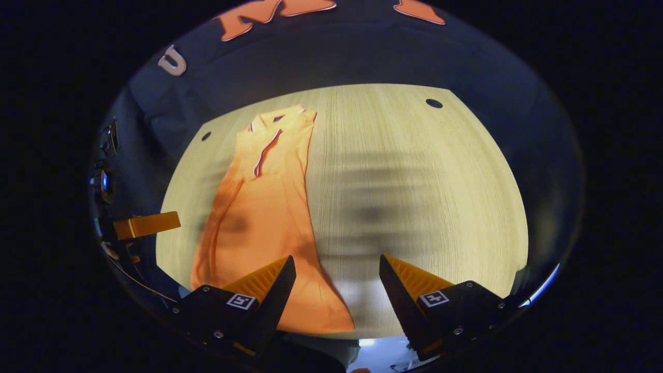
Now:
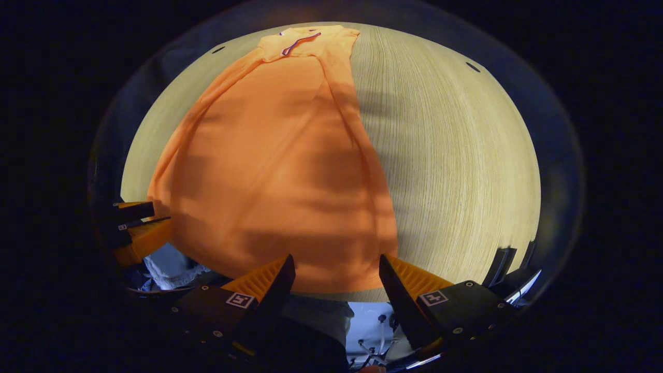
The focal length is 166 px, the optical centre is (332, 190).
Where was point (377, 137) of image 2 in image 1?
[326, 250]
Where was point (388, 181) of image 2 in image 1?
[335, 280]
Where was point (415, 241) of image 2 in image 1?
[360, 312]
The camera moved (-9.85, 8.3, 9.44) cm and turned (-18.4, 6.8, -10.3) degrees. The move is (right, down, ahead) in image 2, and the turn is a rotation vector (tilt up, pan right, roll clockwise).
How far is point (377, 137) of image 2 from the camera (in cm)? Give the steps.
Match in image 1: (326, 250)
Lens distortion: too large to triangulate
Depth by eye ≈ 16.4 cm
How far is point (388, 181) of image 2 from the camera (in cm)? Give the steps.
Match in image 1: (335, 280)
Lens distortion: too large to triangulate
Depth by eye ≈ 15.7 cm
